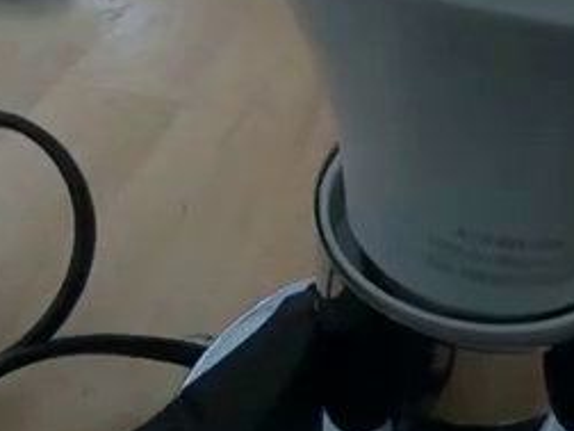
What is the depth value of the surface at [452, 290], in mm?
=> 77
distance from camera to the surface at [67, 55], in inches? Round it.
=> 10
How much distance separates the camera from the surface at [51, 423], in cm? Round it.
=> 15
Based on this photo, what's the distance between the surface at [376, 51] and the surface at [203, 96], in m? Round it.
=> 0.18
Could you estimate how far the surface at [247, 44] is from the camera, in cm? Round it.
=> 26
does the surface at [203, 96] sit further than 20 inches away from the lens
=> nope
